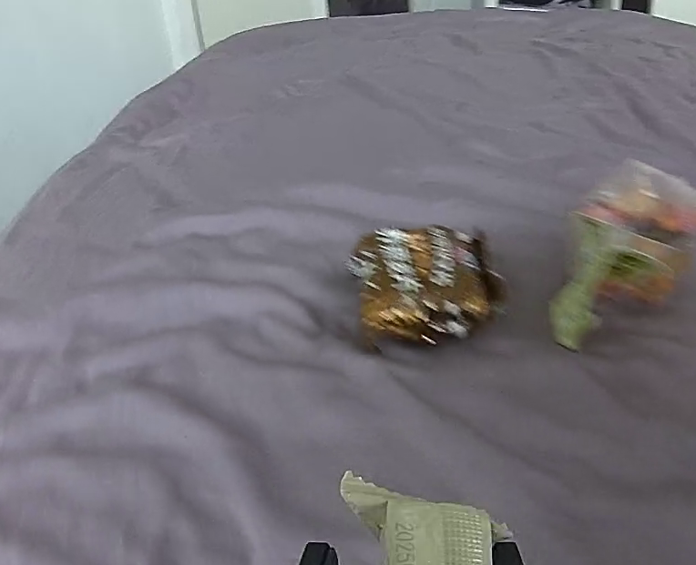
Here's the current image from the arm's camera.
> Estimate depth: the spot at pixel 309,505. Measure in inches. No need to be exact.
About 8in
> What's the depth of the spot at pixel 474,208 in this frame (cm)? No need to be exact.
About 37cm
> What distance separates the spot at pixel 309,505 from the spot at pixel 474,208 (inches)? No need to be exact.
About 9in
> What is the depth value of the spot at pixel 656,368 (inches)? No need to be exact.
About 9in
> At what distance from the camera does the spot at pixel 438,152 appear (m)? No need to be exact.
About 0.44m
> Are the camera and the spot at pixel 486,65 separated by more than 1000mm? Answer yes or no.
No
